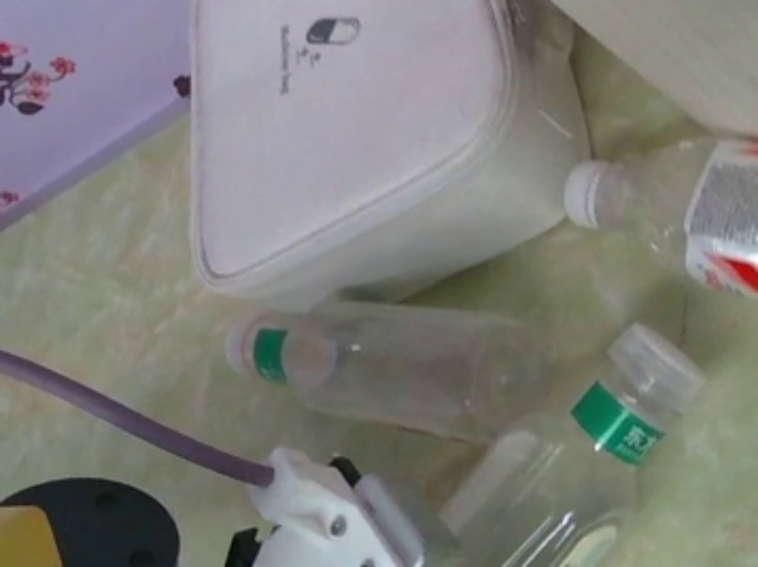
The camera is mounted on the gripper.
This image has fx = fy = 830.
Q: If a box is put right beside the white cap @ (x=580, y=192) on its right-hand side in the picture, is it horizontally closer to the white-capped bottle @ (x=419, y=368) than the white cap @ (x=580, y=192) is?
1) no
2) yes
A: 1)
Q: If the white-capped bottle @ (x=419, y=368) and the white cap @ (x=580, y=192) are sorted by x with reverse=False, which ends up last, the white cap @ (x=580, y=192) or the white-capped bottle @ (x=419, y=368)?
1) the white-capped bottle
2) the white cap
A: 2)
